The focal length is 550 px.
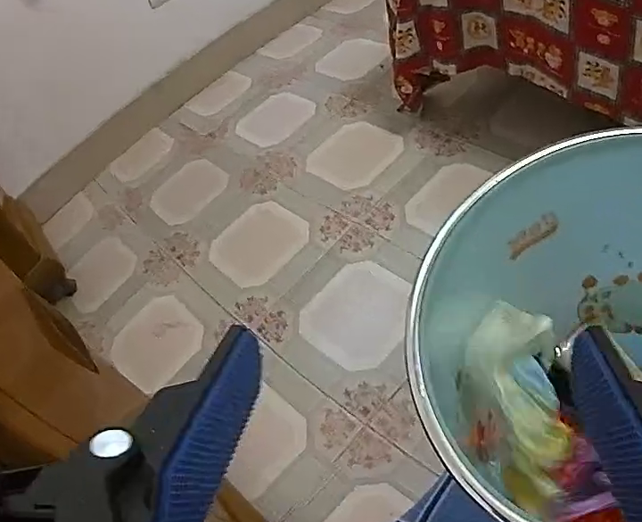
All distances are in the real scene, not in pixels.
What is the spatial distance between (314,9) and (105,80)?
758mm

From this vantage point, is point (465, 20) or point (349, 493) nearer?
point (349, 493)

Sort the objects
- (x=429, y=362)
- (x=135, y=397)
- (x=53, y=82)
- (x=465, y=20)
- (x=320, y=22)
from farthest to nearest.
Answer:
(x=320, y=22) → (x=53, y=82) → (x=465, y=20) → (x=135, y=397) → (x=429, y=362)

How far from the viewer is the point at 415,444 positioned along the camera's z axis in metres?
0.790

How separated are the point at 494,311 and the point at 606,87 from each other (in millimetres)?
691

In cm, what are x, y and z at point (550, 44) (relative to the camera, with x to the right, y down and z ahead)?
(38.3, -36.5, 82.1)

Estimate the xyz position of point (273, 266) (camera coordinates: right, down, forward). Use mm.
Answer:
(-95, 11, 1097)

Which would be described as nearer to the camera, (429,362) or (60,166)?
(429,362)

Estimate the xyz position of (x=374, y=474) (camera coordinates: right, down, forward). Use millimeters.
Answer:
(71, 321, 781)

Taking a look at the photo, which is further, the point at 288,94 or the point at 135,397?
the point at 288,94

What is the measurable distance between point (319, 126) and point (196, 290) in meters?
0.510

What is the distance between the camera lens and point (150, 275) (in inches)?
47.07

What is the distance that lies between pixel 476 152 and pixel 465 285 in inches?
35.85

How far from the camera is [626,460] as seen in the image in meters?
0.078

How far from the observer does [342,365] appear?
91.3 cm

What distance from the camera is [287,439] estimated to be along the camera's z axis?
0.861m

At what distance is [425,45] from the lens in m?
1.014

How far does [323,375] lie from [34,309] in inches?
19.36

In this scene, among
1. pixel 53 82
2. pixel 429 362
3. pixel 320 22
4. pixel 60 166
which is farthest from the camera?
pixel 320 22

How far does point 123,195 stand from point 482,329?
1.296m

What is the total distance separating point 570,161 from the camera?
26.4 centimetres

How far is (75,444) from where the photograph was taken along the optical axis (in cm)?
40.3

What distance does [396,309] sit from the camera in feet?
3.103
